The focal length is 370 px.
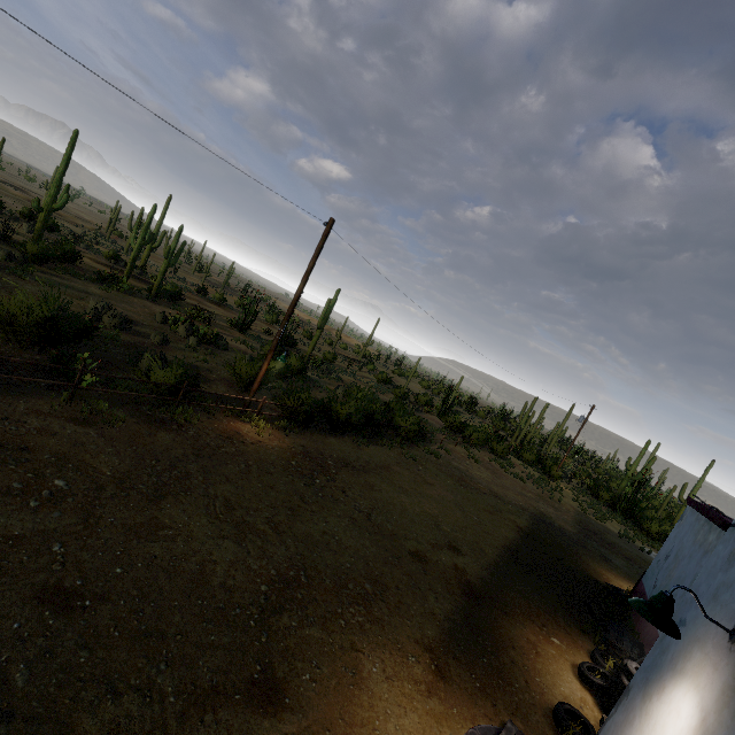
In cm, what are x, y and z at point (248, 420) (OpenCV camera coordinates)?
(-418, 188, 1292)

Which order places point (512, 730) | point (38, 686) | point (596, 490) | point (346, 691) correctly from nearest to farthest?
point (38, 686) → point (346, 691) → point (512, 730) → point (596, 490)

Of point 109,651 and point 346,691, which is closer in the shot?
point 109,651

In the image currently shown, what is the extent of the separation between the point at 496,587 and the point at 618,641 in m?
2.99

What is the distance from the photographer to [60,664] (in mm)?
3928

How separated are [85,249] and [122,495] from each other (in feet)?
166

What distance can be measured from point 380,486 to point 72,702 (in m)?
9.56

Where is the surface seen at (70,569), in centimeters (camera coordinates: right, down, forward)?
(-399, 271, 495)

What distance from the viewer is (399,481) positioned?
13.9m

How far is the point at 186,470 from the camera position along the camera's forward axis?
8.33 metres

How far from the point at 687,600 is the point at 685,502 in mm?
56606

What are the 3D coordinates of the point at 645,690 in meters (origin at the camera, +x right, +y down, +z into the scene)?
(3.29, 3.82, 4.34)

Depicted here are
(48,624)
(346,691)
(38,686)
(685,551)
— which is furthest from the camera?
(685,551)

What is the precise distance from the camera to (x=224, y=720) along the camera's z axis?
412 centimetres

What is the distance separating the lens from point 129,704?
12.7ft

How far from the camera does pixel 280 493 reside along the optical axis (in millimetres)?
9172

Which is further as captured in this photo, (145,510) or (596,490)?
(596,490)

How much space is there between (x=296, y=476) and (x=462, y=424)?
926 inches

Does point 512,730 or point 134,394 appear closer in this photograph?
point 512,730

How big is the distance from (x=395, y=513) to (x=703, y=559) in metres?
7.97

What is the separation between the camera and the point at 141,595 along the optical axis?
505 centimetres

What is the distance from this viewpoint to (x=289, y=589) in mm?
6316

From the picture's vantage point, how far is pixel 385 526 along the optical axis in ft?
32.8
